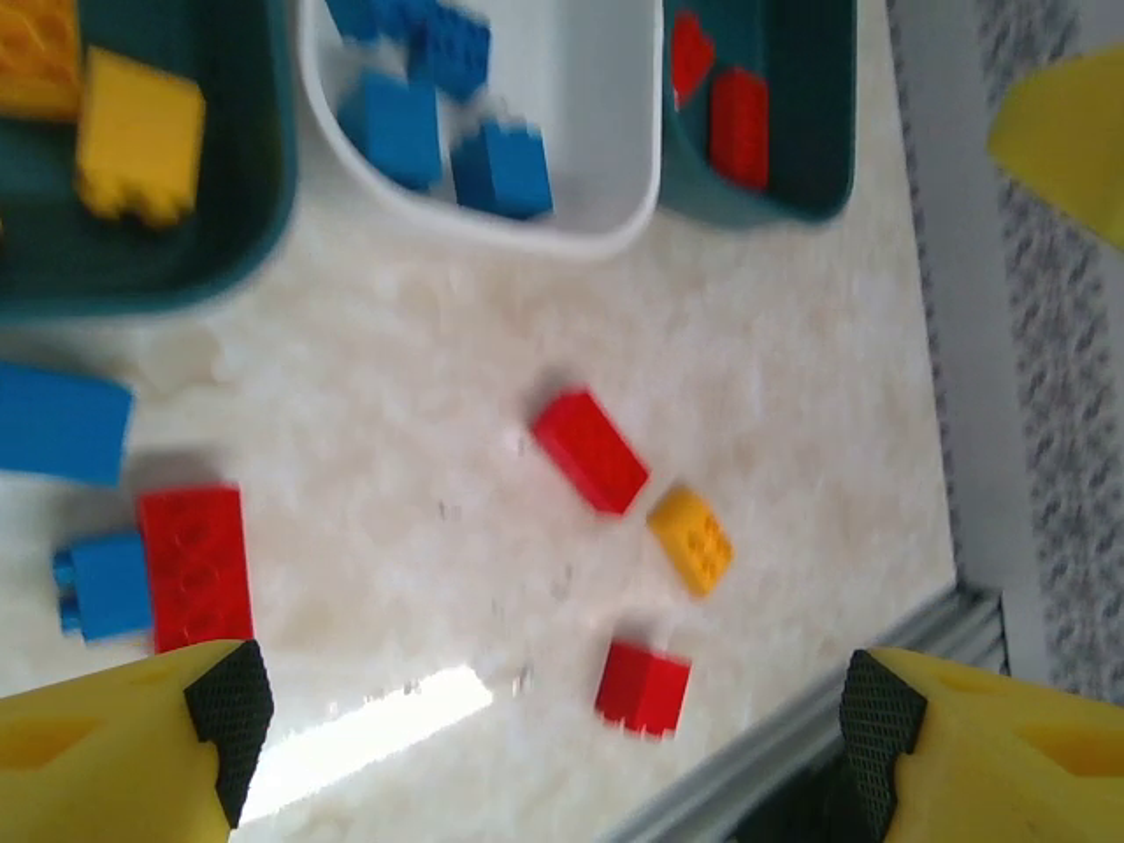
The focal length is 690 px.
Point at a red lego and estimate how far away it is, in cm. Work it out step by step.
Pixel: (575, 431)
Endpoints: (552, 404), (632, 499)
Size in the image = sqrt((632 - 552)^2 + (499 - 404)^2) = 124 px
Physical size: about 6.6 cm
Distance = focal length * physical size / size in the image = 690 * 6.6 / 124 = 36.7 cm
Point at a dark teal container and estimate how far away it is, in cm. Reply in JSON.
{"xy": [794, 43], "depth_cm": 44.7}
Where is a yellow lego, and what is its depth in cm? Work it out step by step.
Pixel: (143, 113)
Endpoints: (131, 211), (149, 68)
Size in the image = sqrt((149 - 131)^2 + (211 - 68)^2) = 144 px
Physical size: about 4.6 cm
Distance = focal length * physical size / size in the image = 690 * 4.6 / 144 = 22.0 cm
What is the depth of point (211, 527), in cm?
24.1
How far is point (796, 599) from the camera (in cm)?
47.9
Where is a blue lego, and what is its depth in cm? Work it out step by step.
Pixel: (64, 422)
Endpoints: (52, 474), (68, 375)
Size in the image = sqrt((68 - 52)^2 + (474 - 375)^2) = 100 px
Physical size: about 3.1 cm
Distance = focal length * physical size / size in the image = 690 * 3.1 / 100 = 21.4 cm
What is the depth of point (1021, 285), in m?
0.610
